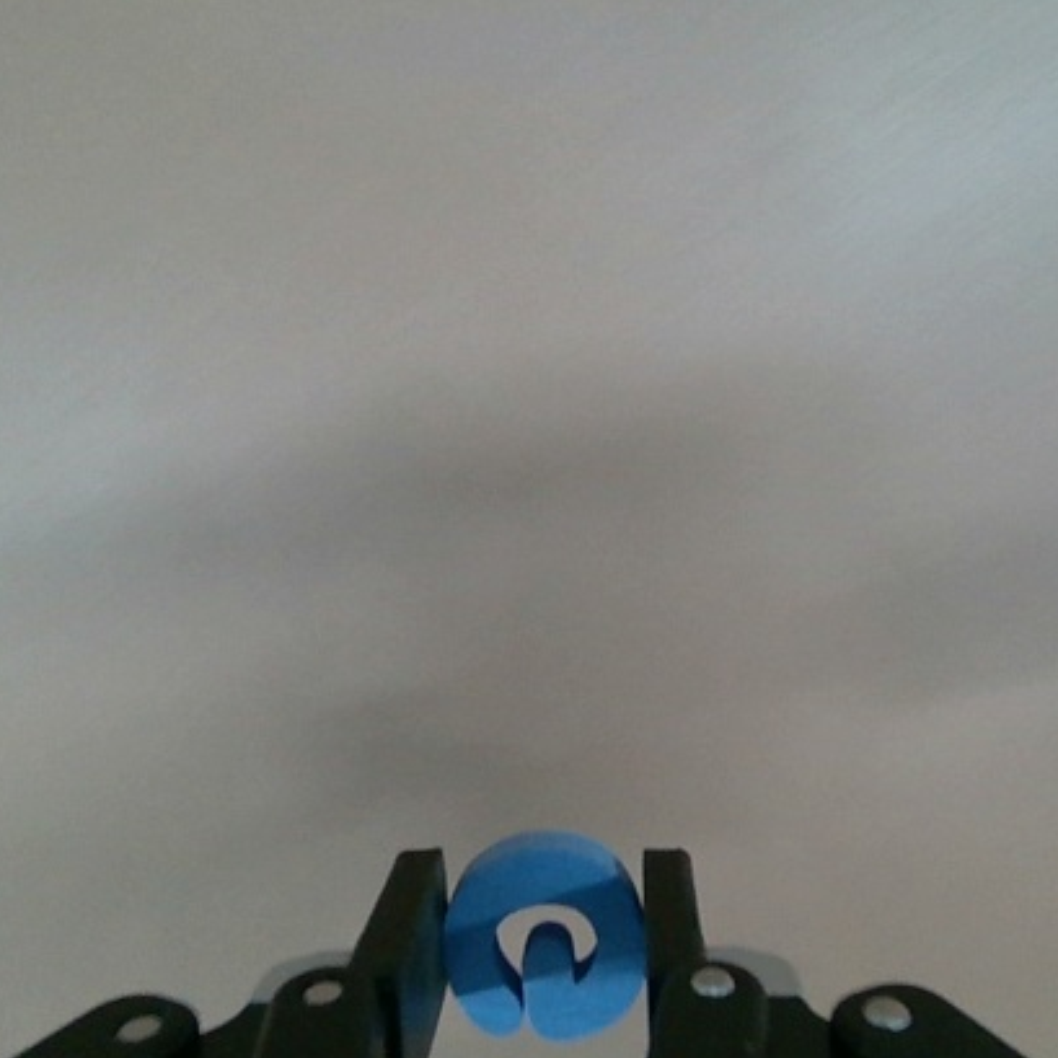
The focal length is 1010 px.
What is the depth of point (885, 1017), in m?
0.107
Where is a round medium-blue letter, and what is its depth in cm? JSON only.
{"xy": [539, 942], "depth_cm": 15.3}
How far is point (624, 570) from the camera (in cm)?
25.3
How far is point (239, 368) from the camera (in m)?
0.251
